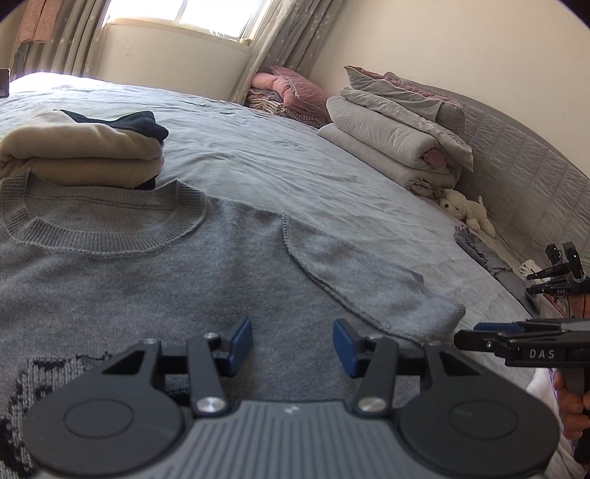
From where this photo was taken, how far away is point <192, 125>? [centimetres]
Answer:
53.9
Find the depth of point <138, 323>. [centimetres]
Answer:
12.6
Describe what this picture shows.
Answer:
A gripper camera looks over a bed with a grey top spread out on it, folded bedding and clothes further back, a window with curtains behind, and another gripper held by a hand at the right.
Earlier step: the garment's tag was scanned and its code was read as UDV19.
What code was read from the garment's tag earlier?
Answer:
The code read from the tag was UDV19.
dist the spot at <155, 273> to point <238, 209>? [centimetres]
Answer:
12.0
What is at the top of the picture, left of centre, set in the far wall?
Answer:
It is a bright window.
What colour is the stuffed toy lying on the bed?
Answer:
The stuffed toy is cream or off-white.
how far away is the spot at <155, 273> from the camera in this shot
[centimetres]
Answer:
16.2
